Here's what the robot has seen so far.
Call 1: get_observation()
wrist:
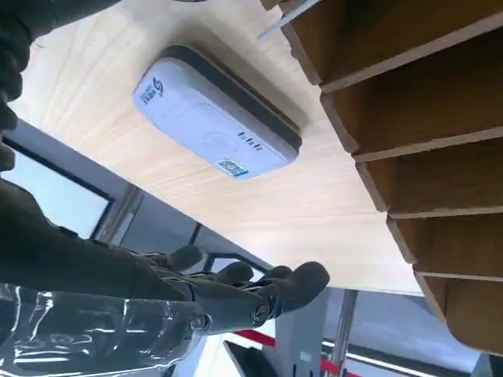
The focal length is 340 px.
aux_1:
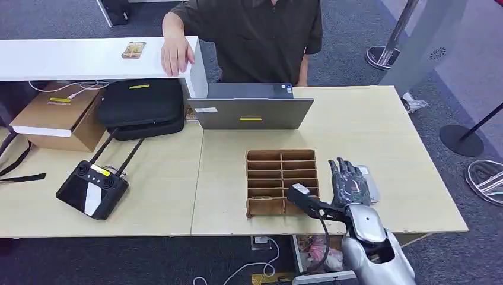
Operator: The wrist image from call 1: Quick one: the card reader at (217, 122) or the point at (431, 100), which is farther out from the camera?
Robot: The card reader at (217, 122).
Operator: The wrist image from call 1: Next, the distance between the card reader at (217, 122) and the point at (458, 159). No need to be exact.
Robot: 168 mm.
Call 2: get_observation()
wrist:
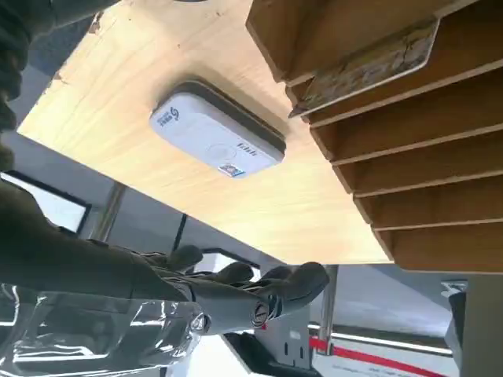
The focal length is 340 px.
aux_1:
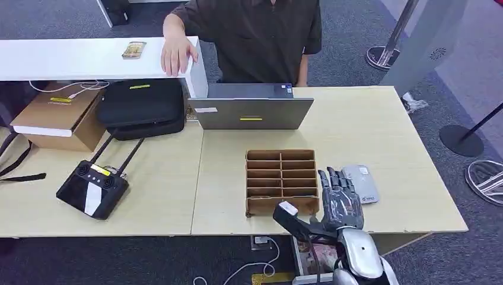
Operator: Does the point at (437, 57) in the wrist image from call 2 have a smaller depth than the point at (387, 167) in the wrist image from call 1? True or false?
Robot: False.
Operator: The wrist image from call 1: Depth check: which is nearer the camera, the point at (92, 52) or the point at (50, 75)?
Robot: The point at (92, 52).
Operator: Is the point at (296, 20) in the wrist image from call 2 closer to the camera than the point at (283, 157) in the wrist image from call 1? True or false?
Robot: True.
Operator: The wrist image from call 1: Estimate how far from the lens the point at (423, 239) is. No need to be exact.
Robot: 131 mm.
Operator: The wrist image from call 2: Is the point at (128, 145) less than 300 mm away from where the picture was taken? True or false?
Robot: False.
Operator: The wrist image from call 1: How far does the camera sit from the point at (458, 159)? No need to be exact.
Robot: 116 mm.
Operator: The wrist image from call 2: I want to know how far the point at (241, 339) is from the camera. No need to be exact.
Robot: 1461 mm.
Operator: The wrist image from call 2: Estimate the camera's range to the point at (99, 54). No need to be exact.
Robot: 295 mm.
